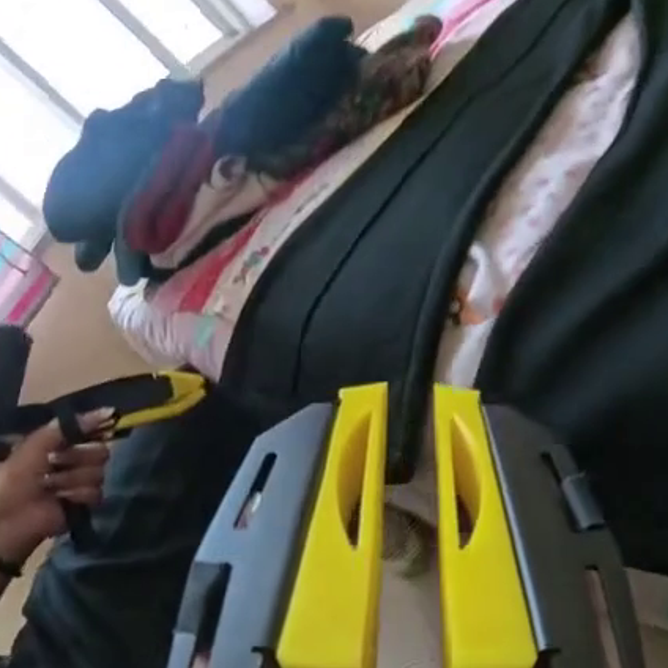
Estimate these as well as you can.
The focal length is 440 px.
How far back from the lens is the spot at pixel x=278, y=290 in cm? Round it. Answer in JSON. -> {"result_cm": 45}
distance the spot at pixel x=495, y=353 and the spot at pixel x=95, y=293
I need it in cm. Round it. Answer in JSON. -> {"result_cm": 161}
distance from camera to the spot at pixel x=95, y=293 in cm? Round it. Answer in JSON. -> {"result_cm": 151}
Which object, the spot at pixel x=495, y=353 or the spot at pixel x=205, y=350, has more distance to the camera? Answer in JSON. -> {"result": "spot at pixel x=205, y=350"}
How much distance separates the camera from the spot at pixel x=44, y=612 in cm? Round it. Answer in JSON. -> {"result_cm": 32}
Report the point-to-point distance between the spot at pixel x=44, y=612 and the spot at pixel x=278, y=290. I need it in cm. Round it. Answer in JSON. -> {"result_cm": 39}
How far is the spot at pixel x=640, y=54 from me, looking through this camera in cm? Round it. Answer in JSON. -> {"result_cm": 38}
